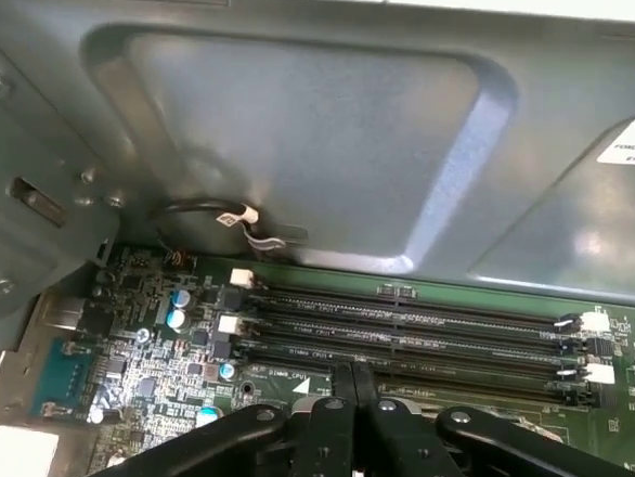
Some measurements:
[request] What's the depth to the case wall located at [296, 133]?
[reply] about 11.3 cm
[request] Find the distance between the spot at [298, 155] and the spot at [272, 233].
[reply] about 6.1 cm
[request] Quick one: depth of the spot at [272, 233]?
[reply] about 17.9 cm
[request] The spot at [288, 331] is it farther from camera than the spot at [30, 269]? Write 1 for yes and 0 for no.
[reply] 1
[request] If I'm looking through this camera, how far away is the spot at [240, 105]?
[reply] about 10.4 cm
